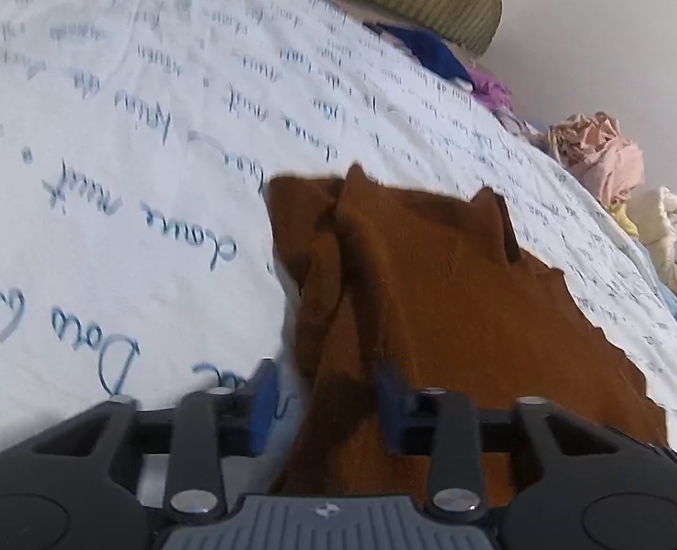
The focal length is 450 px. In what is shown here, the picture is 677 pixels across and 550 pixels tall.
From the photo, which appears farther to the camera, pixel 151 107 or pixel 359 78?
pixel 359 78

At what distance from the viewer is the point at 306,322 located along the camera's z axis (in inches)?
7.49

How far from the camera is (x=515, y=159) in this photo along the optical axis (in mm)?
614

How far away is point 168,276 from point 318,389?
0.247 feet

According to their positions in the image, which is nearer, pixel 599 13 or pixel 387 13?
pixel 387 13

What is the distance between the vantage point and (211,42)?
304 mm

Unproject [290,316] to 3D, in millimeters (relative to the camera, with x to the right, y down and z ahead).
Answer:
(-22, 19, 201)

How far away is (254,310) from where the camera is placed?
0.628 feet

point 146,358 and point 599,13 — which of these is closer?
point 146,358

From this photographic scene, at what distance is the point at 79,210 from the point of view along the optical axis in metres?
0.16

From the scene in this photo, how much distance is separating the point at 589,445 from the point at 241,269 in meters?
0.16

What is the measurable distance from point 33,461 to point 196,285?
0.12 m

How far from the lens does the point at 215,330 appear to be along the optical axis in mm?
172

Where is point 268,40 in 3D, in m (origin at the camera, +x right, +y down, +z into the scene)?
(-0.064, -0.217, 0.370)

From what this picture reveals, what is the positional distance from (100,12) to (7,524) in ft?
1.10

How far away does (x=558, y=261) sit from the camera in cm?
49.1

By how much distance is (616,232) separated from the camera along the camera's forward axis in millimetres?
733

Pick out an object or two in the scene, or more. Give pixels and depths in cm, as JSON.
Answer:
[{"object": "white sheet", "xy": [63, 153], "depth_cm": 16.4}]
